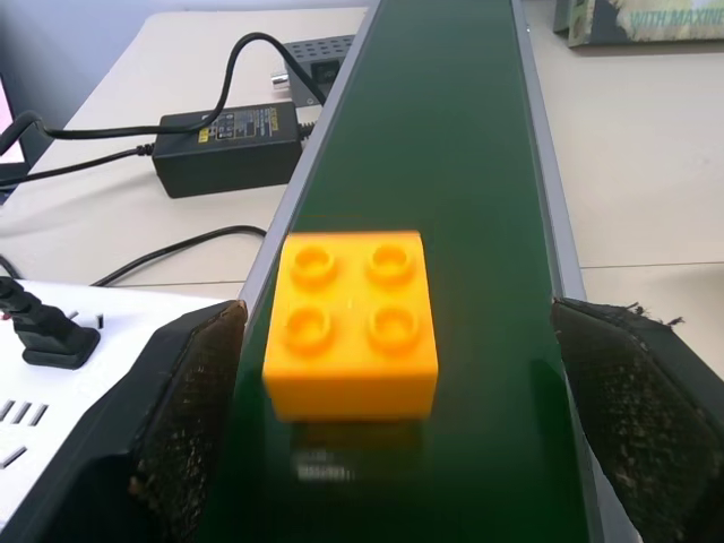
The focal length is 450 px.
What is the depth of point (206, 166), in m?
0.27
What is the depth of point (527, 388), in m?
0.11
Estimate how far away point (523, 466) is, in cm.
9.4
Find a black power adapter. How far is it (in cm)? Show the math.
Location: (250, 147)
Edge pixels: (153, 159), (301, 140)
Apparent span = sqrt((301 - 153)**2 + (159 - 140)**2) = 149 px
True span ~ 8.8 cm
Depth = focal length * true span / apparent span = 450 * 8.8 / 149 = 26.6 cm
